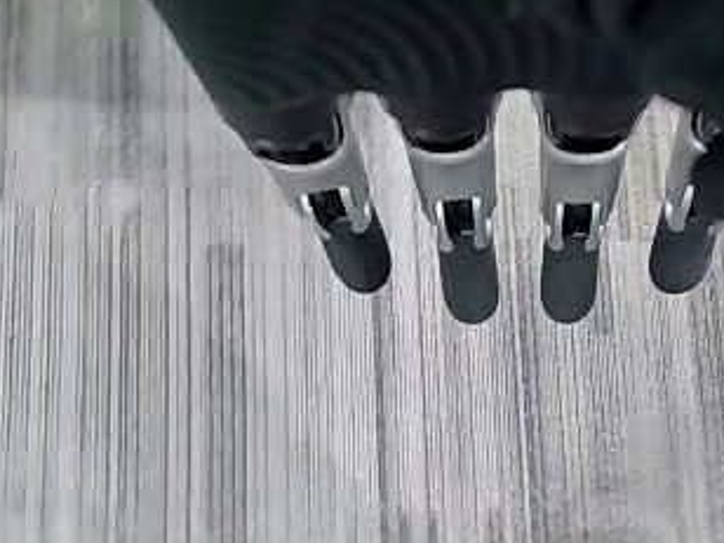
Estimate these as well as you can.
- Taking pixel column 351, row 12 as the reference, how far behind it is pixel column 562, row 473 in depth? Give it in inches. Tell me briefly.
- Approximately 19.0 in.
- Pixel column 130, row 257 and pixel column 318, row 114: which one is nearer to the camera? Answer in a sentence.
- It looks like pixel column 318, row 114 is nearer.
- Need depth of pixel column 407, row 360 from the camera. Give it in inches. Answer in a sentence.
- The camera is 23.4 in from pixel column 407, row 360.
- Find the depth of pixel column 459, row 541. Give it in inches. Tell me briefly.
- Close to 21.5 in.
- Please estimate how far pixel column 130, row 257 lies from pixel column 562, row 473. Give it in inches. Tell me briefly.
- Looks like 14.7 in.
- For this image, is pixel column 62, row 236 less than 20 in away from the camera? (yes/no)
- No.
